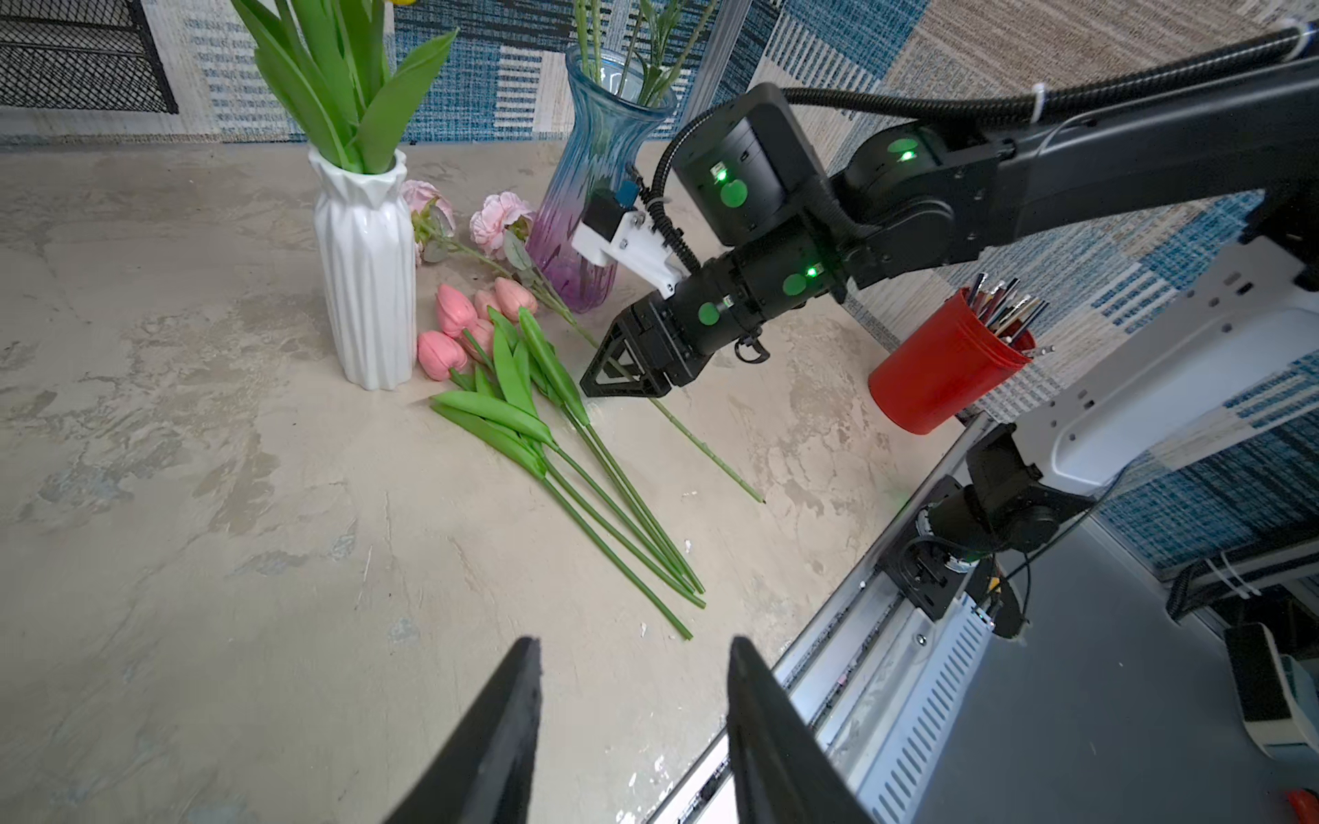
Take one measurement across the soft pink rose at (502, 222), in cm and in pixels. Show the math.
True size ≈ 7.0 cm
Edge pixels: (481, 249), (521, 198)
Size in pixels = √((521 − 481)² + (249 − 198)²) = 65 px
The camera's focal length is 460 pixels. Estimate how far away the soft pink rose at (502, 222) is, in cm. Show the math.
Depth = focal length × true size / size in pixels = 460 × 7.0 / 65 = 49.5 cm
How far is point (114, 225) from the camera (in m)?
0.399
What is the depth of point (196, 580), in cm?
28.0
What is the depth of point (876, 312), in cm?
80.1
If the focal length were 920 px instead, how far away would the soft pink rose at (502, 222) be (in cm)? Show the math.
Depth = focal length × true size / size in pixels = 920 × 7.0 / 65 = 99.1 cm
